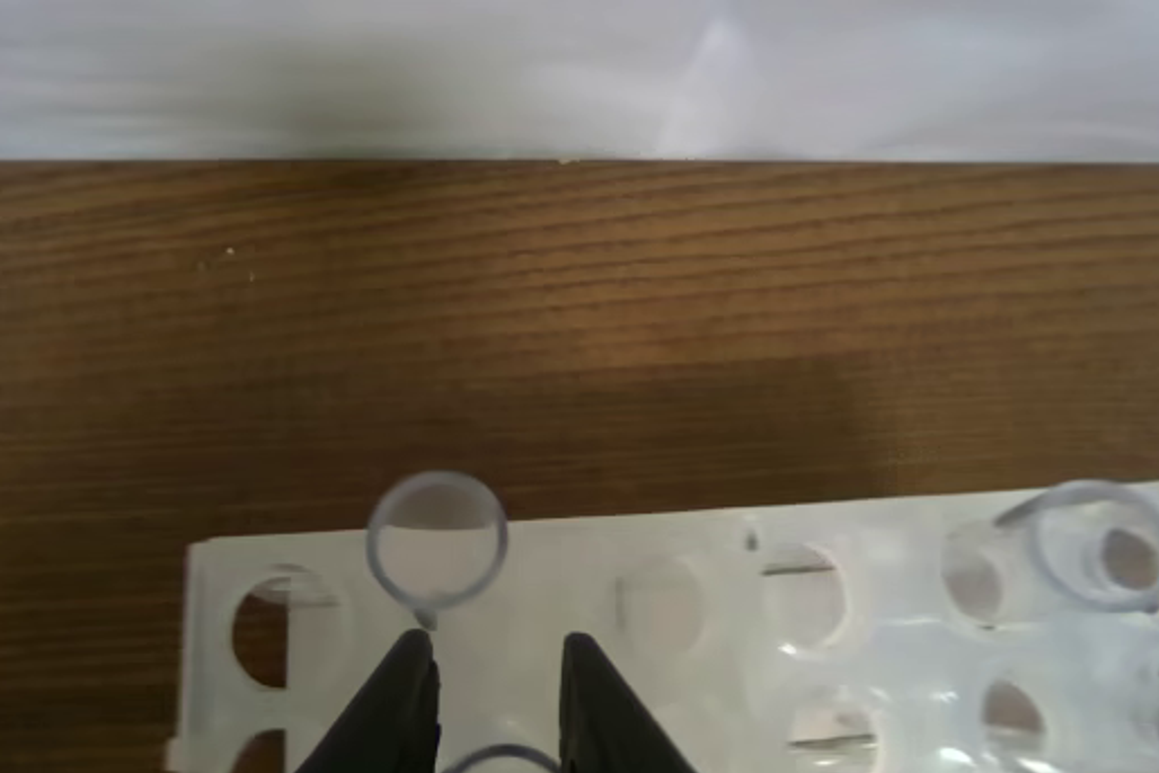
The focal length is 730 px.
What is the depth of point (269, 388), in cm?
22.7
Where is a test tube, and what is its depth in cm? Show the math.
Pixel: (1076, 553)
Endpoints: (1056, 487), (1067, 608)
Apparent span = √((1067 - 1056)² + (608 - 487)²) = 121 px
Real span ≈ 2.2 cm
Depth = focal length · real span / apparent span = 730 · 2.2 / 121 = 13.3 cm
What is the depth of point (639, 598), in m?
0.139
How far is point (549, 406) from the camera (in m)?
0.232
